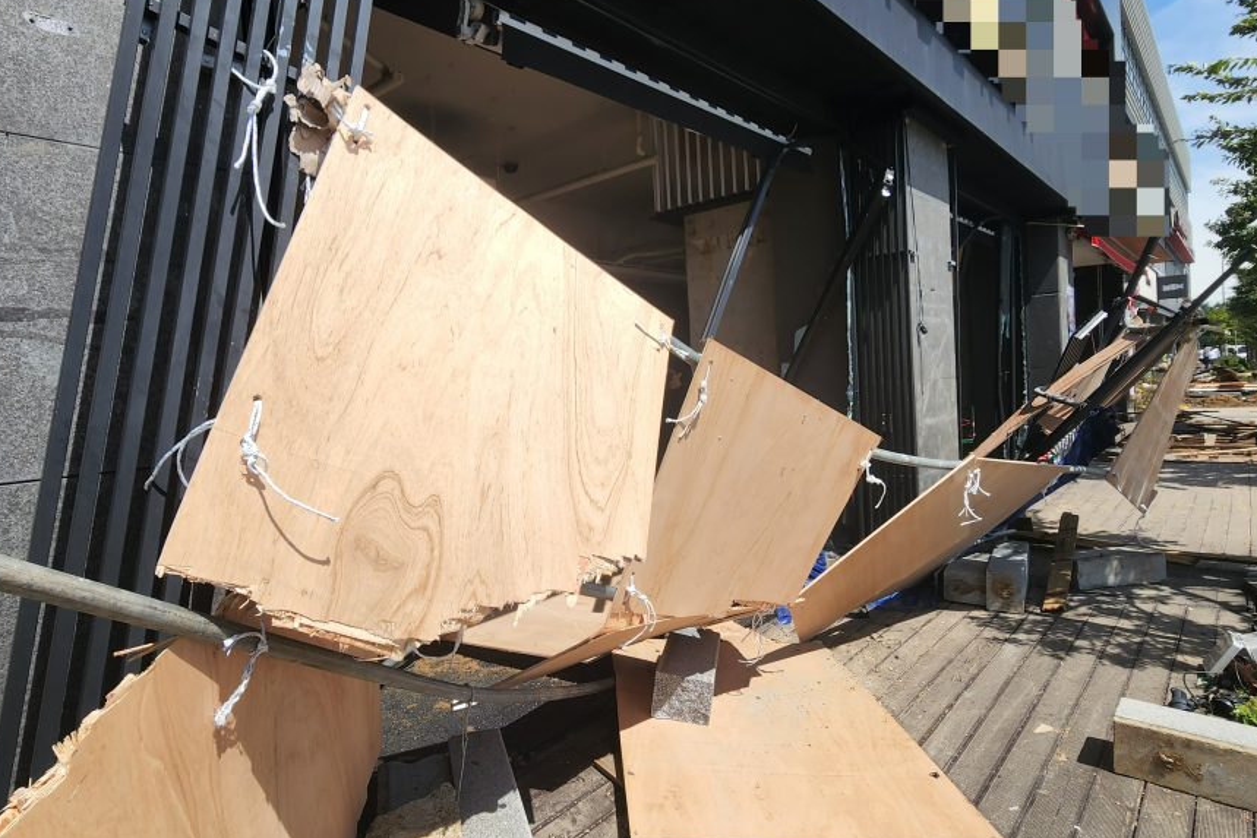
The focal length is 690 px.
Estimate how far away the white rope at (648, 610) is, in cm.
243.8
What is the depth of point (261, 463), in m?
1.335
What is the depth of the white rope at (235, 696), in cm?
150.2
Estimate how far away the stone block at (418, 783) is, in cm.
249.4
